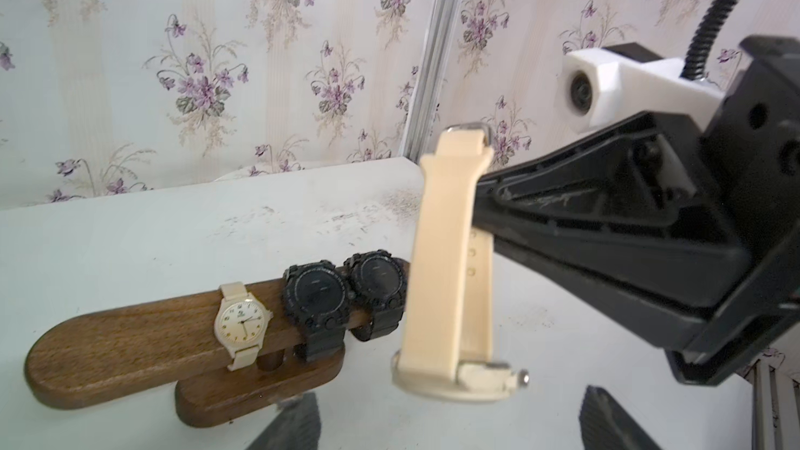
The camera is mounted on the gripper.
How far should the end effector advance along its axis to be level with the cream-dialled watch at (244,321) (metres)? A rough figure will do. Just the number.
0.12
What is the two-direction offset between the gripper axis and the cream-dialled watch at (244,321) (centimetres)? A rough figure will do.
14 left / 9 down
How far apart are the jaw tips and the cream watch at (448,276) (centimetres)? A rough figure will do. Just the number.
4
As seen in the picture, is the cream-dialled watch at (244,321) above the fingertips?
yes
